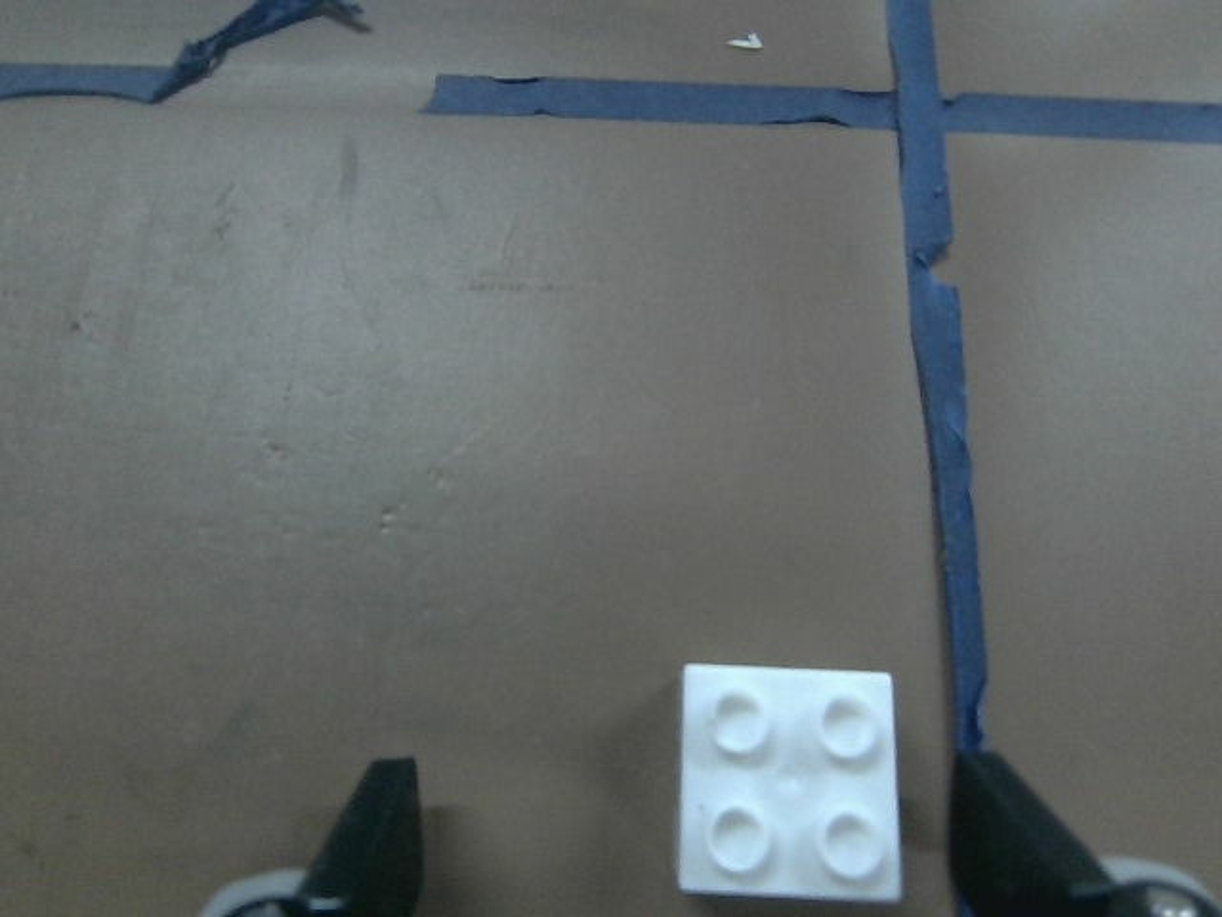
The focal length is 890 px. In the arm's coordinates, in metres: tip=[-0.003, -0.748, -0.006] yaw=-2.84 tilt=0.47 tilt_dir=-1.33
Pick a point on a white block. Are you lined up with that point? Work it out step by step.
White block: pixel (787, 793)
Spot straight below the gripper: (680, 778)
Gap right in the picture ~ 0.013 m
Gap up in the picture ~ -0.003 m
Picture right, in the arm's axes = (cos(yaw), sin(yaw)) = (cos(-2.84), sin(-2.84)) = (-0.955, -0.297)
Picture up, in the arm's axes = (-sin(yaw), cos(yaw)) = (0.297, -0.955)
Move = gap right * picture right + gap up * picture up = 0.013 * (-0.955, -0.297) + (-0.003) * (0.297, -0.955) = (-0.013, -0.001) m
Target = tip + move = (-0.003, -0.748) + (-0.013, -0.001) = (-0.016, -0.749) m
Distance to move = sqrt((-0.013)**2 + (-0.001)**2) = 0.013 m
Lined up (within 0.02 m)? 0.013 < 0.02, so yes
